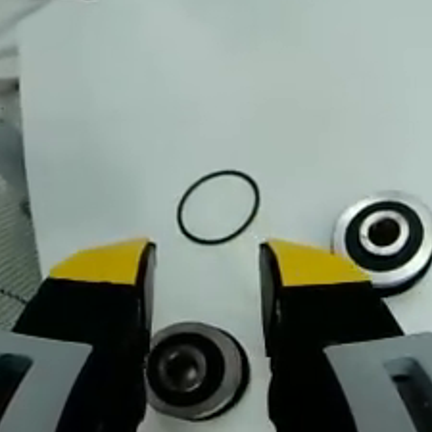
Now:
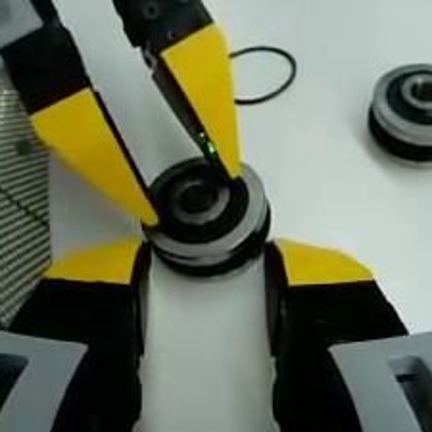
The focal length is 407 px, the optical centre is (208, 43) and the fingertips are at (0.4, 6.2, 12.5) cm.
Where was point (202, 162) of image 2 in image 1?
[177, 331]
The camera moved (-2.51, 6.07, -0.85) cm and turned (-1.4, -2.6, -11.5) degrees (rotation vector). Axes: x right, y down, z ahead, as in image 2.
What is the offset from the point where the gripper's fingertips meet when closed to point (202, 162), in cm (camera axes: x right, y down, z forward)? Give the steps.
In image 1: (177, 331)
Lens distortion: too large to triangulate
Depth by eye ≈ 13.8 cm
Right of the camera = (x − centre x) × depth / focal length = (202 − 208) × 13.8 / 407 = -0.2 cm
Down from the camera = (y − centre y) × depth / focal length = (162 − 43) × 13.8 / 407 = 4.0 cm
Offset = (right, down, depth) − fingertips = (-0.2, 4.0, 13.8) − (0.4, 6.2, 12.5) = (-0.6, -2.2, 1.3) cm
Between the fingers? no
